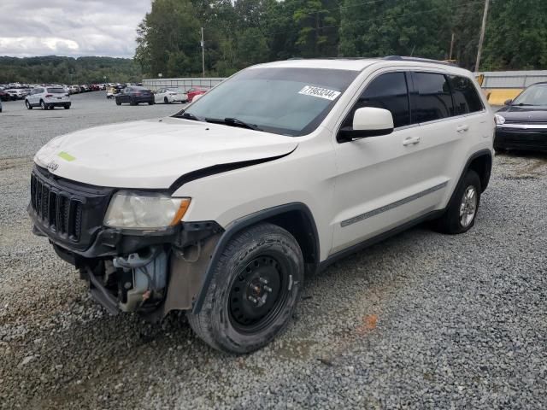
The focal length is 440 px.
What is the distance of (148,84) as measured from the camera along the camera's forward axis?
69.6 metres

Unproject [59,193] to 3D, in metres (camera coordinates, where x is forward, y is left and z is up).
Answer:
(2.46, 1.20, 0.06)

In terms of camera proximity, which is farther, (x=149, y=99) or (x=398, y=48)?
(x=398, y=48)

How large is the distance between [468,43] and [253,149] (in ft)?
224

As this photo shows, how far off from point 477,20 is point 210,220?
7002cm

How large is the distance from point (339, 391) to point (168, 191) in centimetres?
145

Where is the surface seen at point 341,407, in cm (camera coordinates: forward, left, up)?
(235, -36, -108)

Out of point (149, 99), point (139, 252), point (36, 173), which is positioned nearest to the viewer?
point (139, 252)

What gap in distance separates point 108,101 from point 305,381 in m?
43.9

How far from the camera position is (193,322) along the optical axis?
98.7 inches

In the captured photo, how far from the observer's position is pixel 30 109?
27.1m

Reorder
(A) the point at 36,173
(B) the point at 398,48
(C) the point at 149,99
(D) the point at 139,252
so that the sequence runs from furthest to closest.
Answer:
1. (B) the point at 398,48
2. (C) the point at 149,99
3. (A) the point at 36,173
4. (D) the point at 139,252

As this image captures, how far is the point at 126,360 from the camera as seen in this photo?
2.71m

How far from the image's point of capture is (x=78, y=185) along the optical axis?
2.40 metres

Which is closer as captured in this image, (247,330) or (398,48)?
(247,330)

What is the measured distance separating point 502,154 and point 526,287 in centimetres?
715

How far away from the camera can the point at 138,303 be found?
2.40 metres

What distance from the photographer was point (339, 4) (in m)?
76.4

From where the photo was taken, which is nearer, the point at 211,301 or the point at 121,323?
the point at 211,301

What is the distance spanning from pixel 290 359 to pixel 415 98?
2501mm

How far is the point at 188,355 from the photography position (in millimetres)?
2758

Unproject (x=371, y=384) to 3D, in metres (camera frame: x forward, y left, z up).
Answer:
(2.52, -0.56, -1.03)

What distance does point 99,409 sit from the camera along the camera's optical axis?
7.60ft
